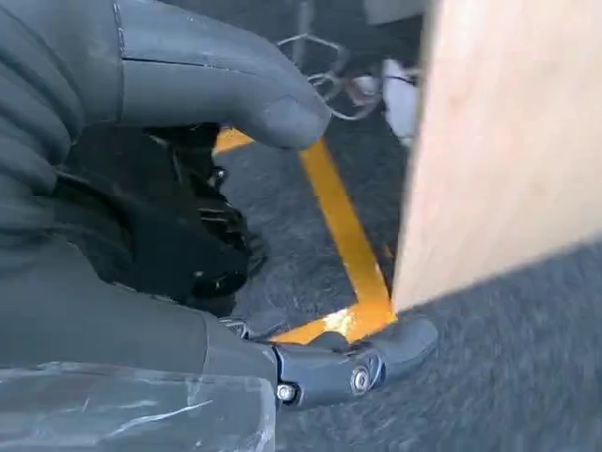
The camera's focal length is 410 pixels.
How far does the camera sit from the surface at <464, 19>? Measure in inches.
10.1 inches
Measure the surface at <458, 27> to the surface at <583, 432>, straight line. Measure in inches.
25.3 inches
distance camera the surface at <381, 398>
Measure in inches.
26.0 inches
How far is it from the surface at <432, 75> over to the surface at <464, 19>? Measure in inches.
1.7 inches
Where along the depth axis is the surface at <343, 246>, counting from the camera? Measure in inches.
32.8 inches
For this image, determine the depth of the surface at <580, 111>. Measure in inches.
15.0 inches
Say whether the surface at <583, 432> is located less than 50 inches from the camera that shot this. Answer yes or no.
yes
